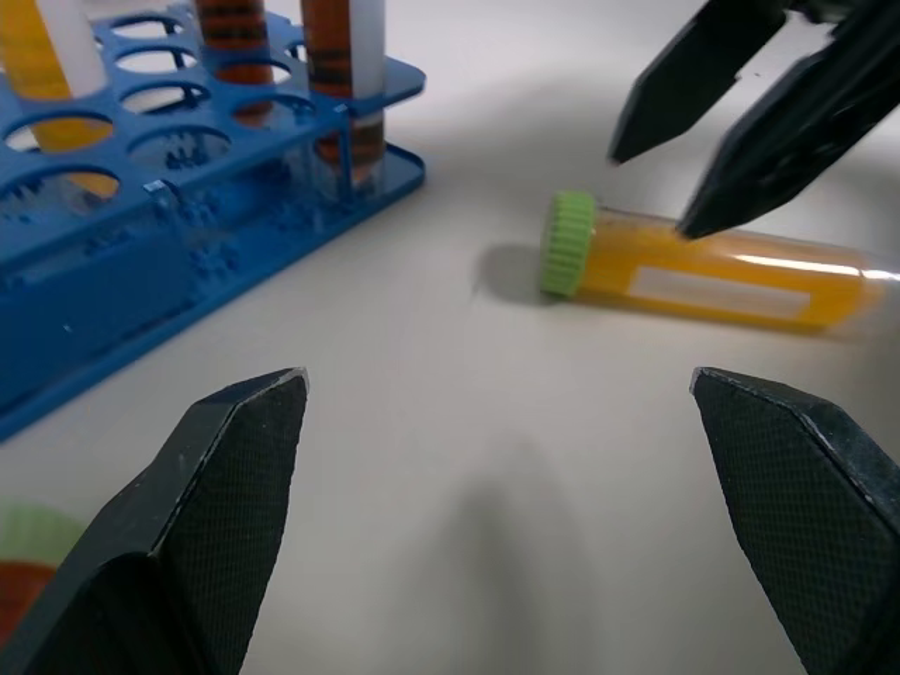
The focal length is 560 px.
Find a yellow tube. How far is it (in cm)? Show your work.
Location: (702, 274)
Edge pixels: (543, 240), (868, 309)
Size in the image = sqrt((868 - 543)^2 + (309 - 240)^2) = 332 px
Actual size ≈ 10.8 cm
Distance from the camera = focal length * actual size / size in the image = 560 * 10.8 / 332 = 18.2 cm
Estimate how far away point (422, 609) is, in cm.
11.3
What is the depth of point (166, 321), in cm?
16.7
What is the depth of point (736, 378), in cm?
8.9
